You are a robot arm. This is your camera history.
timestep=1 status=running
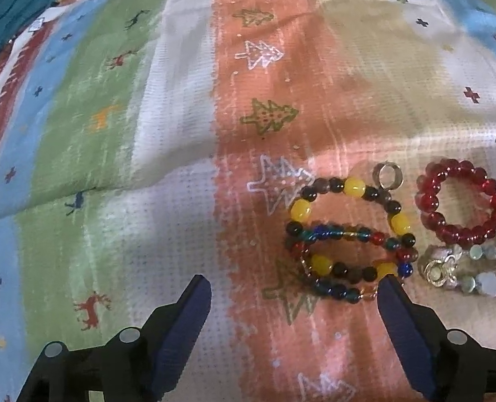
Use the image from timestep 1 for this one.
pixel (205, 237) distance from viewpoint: 17 cm
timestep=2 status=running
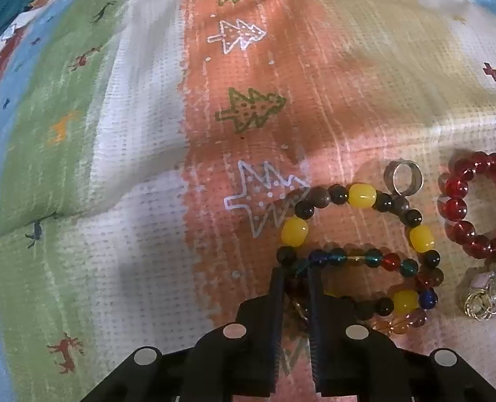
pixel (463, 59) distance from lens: 15 cm
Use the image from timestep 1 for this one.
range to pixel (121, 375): 6 cm
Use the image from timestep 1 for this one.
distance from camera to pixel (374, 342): 14 cm
